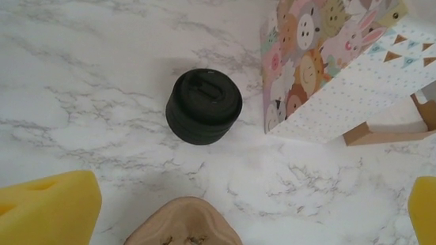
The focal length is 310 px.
**Question:** quick check: the paper bag @ (x=339, y=40) left or right of the tool tip
Tell me briefly.
**Answer:** Right, as far as I can tell.

**Question:** Distance the end effector must still advance to come level with the paper bag @ (x=339, y=40)? Tell me briefly.
**Answer:** Close to 0.248 m.

